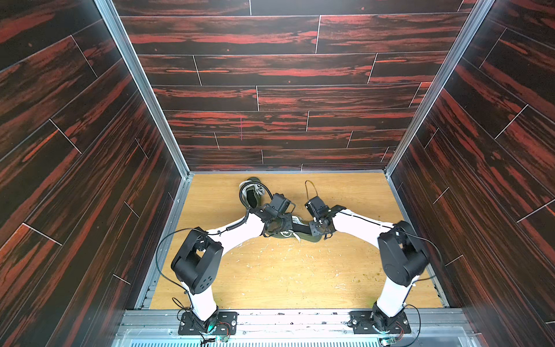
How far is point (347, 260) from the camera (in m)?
0.90
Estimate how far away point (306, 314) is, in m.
0.78
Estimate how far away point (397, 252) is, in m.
0.48
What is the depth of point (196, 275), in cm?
47.1
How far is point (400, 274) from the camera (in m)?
0.48
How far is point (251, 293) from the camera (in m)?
0.82
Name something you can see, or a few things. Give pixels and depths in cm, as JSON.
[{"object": "aluminium front rail", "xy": [333, 323], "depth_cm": 76.5}]
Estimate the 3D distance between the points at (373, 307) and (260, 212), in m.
0.47
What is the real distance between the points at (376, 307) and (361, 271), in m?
0.21
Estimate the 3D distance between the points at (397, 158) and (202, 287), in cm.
114.8
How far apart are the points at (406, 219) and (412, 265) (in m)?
0.69
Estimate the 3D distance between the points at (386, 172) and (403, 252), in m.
0.84
